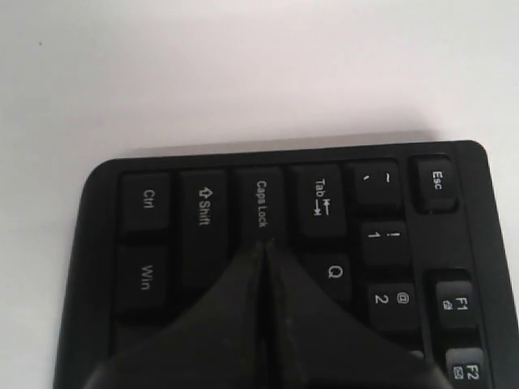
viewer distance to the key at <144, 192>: 131 mm
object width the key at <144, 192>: 16 mm
